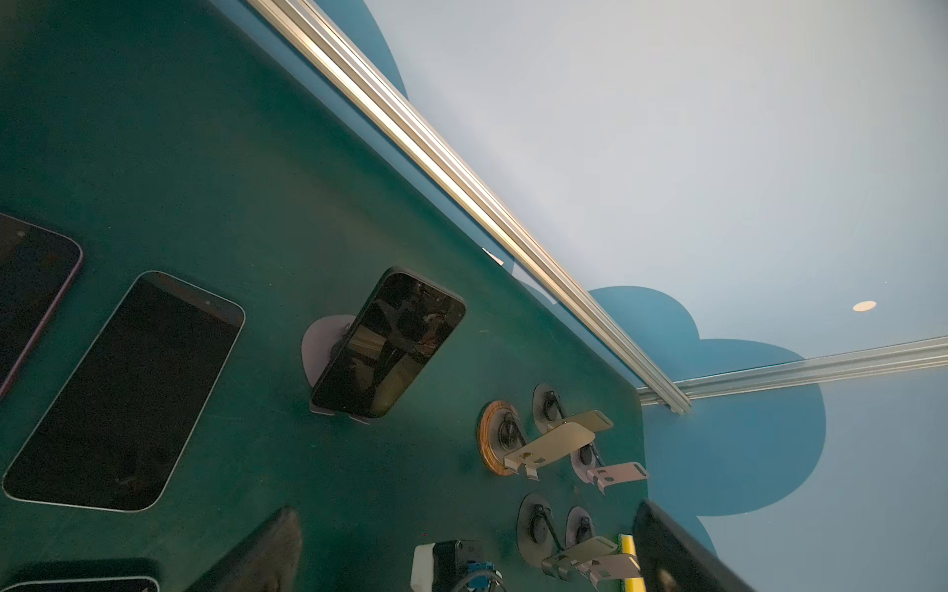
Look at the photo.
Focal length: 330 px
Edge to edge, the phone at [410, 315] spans 6.8 centimeters.
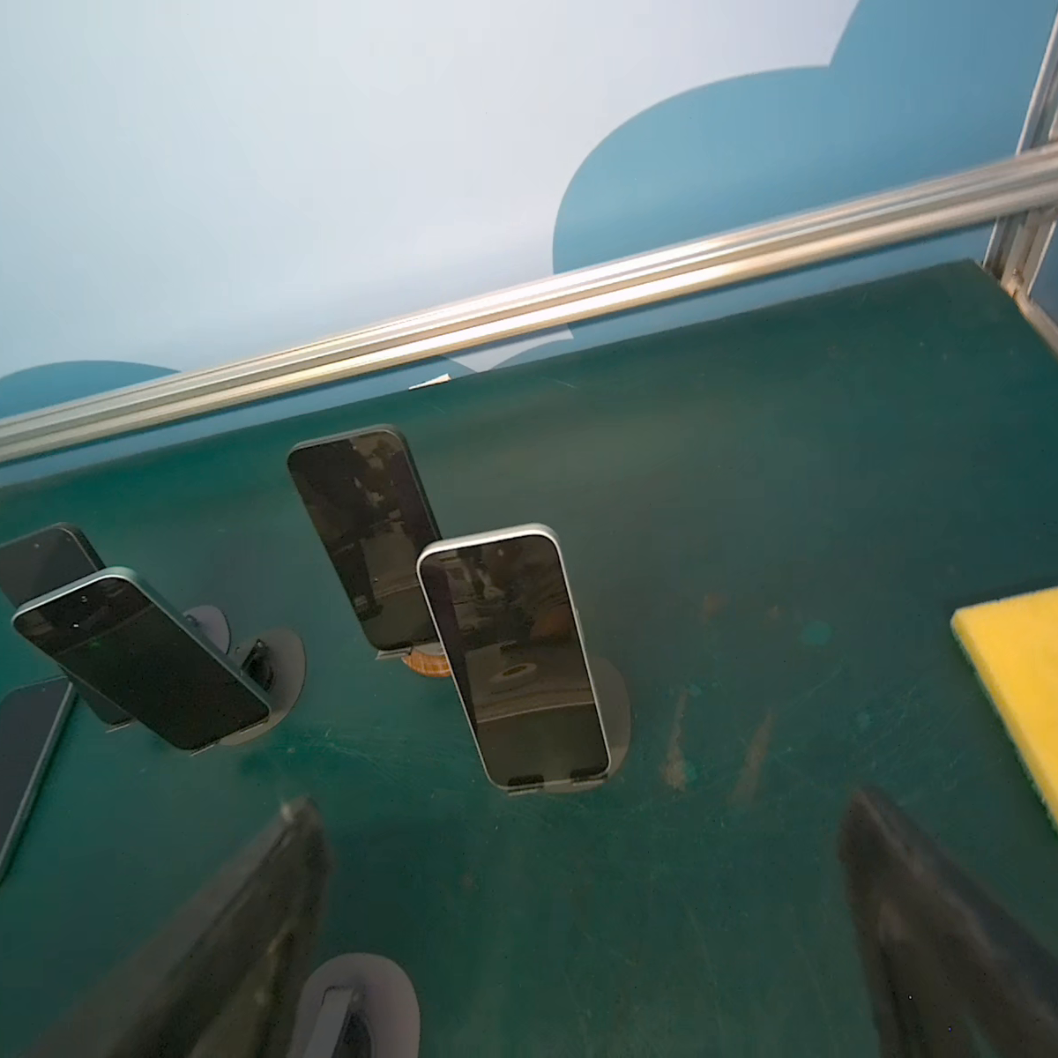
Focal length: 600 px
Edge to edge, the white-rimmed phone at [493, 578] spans 6.9 centimeters.
